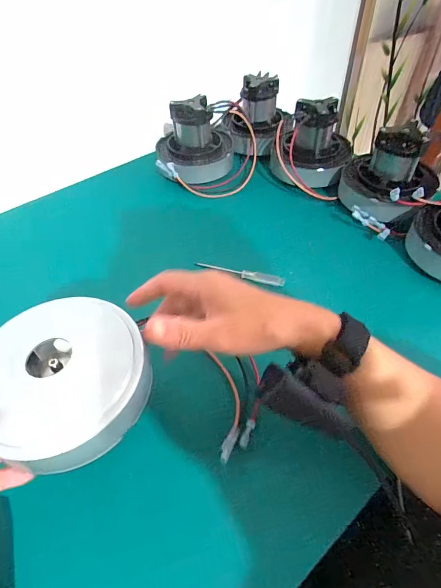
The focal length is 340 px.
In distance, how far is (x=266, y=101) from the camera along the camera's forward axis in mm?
580

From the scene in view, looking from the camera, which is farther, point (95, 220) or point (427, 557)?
point (95, 220)

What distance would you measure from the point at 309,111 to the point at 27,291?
50.3 cm

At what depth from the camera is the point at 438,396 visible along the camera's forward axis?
262 mm

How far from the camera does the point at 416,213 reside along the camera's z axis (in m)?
0.438

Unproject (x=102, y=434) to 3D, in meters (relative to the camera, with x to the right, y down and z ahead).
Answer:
(-0.078, 0.093, 0.226)

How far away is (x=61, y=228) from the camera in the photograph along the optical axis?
59.0cm

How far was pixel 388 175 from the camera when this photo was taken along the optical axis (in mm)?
473

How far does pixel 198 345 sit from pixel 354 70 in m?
0.940

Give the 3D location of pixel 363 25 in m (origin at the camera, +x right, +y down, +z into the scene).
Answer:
(0.334, -0.625, 0.797)

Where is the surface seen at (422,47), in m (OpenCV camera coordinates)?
(0.520, -0.635, 0.880)

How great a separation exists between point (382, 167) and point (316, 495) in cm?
41.2

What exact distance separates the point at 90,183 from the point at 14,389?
18.75 inches

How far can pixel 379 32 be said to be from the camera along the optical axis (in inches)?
31.49

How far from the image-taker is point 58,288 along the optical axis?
545 mm

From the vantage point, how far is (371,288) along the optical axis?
0.488 m

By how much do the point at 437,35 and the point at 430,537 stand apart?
1.098 metres

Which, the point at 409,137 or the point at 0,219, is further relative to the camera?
the point at 0,219

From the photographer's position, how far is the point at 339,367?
250 mm

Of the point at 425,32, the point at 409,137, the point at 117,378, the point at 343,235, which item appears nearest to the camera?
the point at 117,378

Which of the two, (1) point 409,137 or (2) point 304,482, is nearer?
(2) point 304,482

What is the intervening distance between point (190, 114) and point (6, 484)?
1.660 feet

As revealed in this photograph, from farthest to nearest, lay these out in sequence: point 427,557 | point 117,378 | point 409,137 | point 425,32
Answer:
point 425,32, point 409,137, point 427,557, point 117,378
